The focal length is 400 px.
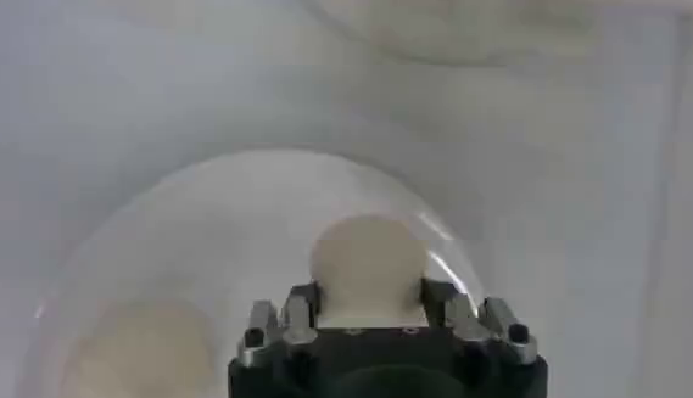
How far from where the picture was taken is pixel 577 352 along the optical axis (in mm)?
345

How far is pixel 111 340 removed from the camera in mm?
252

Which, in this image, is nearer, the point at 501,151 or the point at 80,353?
the point at 80,353

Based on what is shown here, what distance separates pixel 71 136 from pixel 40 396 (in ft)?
0.52

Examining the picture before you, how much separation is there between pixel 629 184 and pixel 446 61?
0.700 feet

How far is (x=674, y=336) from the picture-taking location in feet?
1.22

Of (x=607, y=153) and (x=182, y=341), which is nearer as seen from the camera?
(x=182, y=341)

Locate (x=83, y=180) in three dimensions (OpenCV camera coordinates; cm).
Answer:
(-17.2, -1.2, 26.1)

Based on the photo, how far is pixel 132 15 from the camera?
27.3 cm

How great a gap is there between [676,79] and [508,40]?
196mm

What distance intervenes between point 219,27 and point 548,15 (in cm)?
28.2

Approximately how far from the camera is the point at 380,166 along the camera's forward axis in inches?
12.11

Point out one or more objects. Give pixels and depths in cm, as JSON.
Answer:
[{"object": "baozi", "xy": [369, 267], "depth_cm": 18.7}]

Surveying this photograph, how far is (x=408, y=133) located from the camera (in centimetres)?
31.4

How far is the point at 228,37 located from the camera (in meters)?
0.29

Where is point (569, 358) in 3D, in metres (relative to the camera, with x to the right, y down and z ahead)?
(0.196, 0.140, 0.342)

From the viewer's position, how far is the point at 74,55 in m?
0.26
